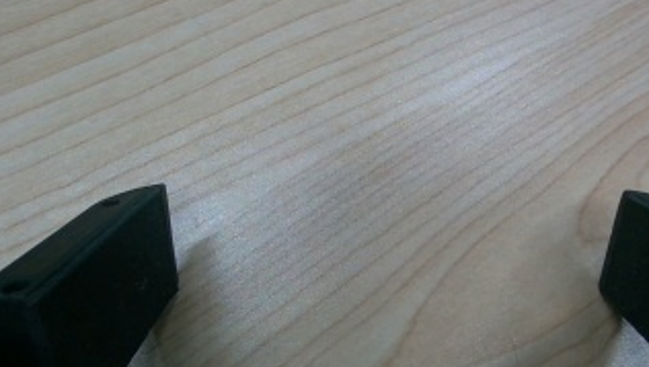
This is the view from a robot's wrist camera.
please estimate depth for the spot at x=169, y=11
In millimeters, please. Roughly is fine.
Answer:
132
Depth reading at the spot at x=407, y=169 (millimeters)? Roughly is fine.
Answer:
107
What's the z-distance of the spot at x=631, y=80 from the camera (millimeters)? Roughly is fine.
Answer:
116
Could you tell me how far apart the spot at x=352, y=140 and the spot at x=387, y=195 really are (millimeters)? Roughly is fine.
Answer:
17
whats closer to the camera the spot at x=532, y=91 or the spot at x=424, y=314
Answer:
spot at x=424, y=314
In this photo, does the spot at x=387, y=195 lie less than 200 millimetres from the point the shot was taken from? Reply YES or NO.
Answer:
YES.
